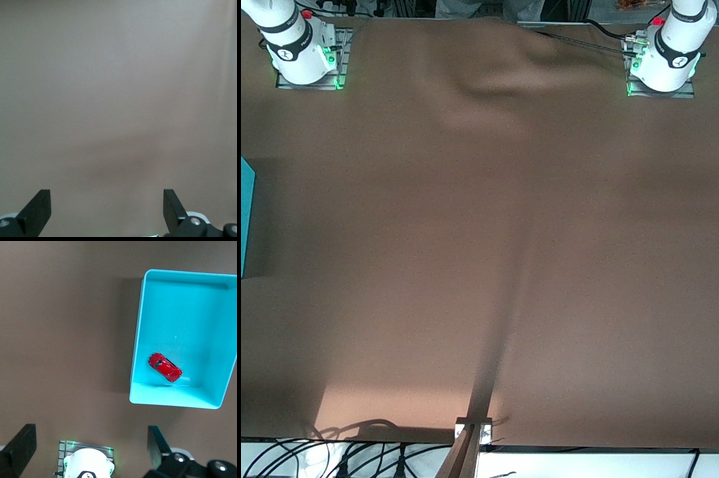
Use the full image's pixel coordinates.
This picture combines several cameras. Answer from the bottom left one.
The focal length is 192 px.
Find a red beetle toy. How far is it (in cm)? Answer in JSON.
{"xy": [164, 367], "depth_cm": 52.2}
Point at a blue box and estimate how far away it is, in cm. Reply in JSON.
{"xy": [171, 394], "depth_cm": 53.1}
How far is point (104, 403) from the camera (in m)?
0.60
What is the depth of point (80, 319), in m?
0.52
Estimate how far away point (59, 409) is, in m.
0.62
